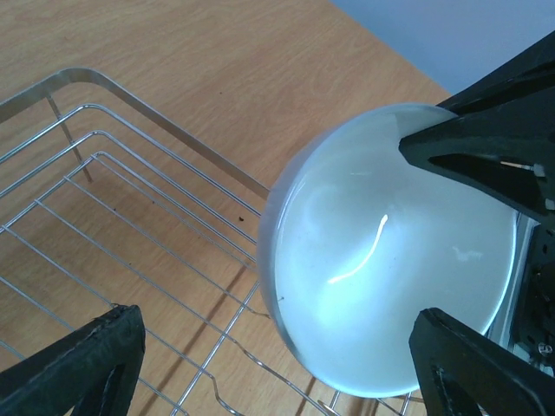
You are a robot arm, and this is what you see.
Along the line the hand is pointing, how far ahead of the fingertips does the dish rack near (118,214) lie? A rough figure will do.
about 0.21 m
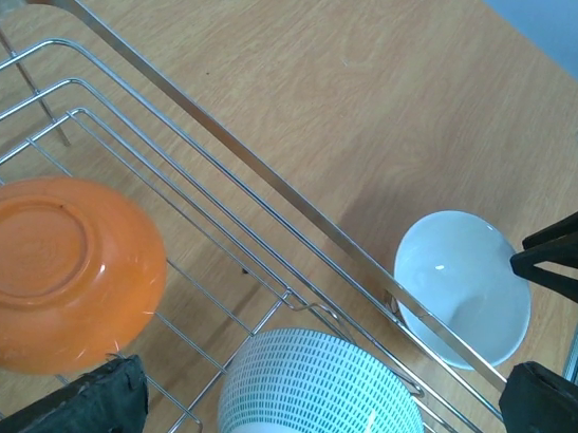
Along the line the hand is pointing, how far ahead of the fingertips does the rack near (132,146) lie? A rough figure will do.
about 0.24 m
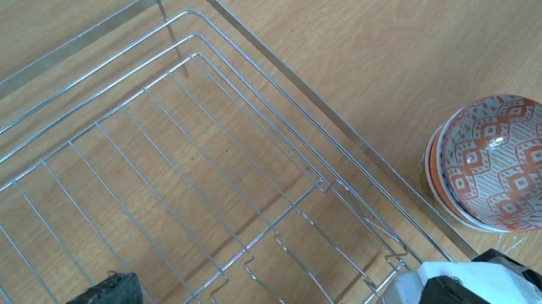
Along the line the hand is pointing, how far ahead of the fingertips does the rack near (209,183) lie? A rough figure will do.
about 0.27 m
